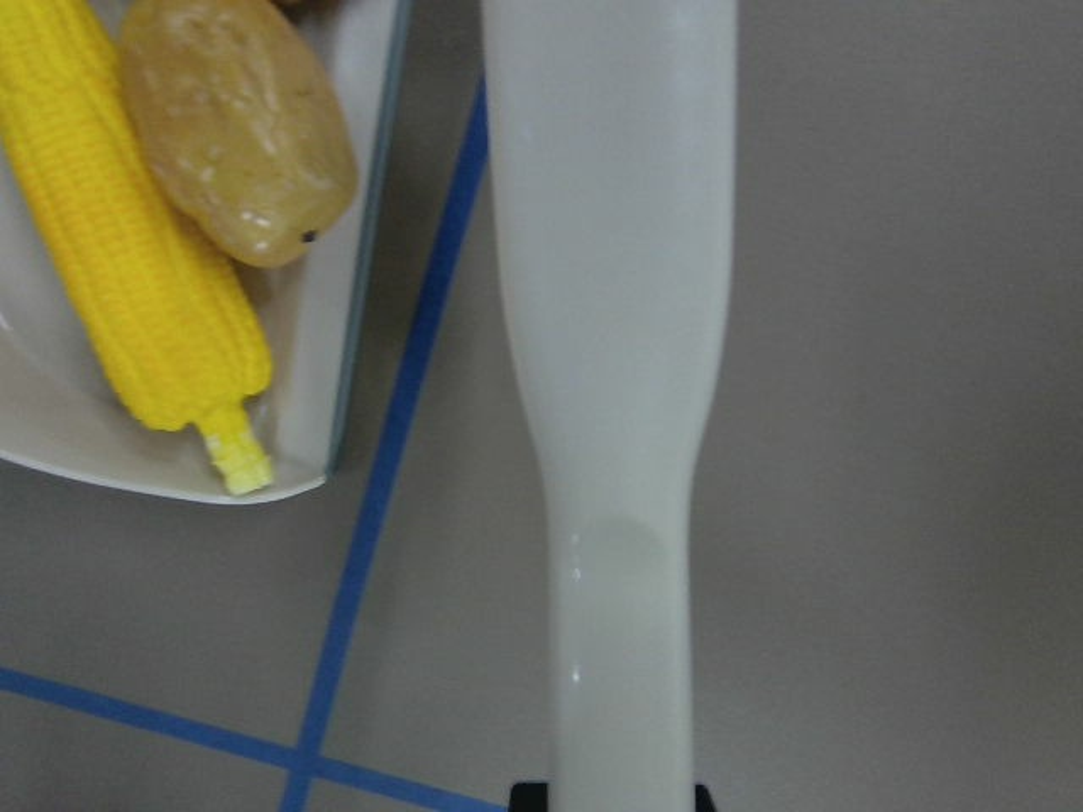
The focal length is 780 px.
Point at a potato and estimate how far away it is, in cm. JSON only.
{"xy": [230, 102], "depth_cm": 22.6}
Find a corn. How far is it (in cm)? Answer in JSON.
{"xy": [156, 295], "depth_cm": 25.0}
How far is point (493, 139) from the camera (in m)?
0.114
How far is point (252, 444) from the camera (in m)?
0.281
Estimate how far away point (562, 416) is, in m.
0.117
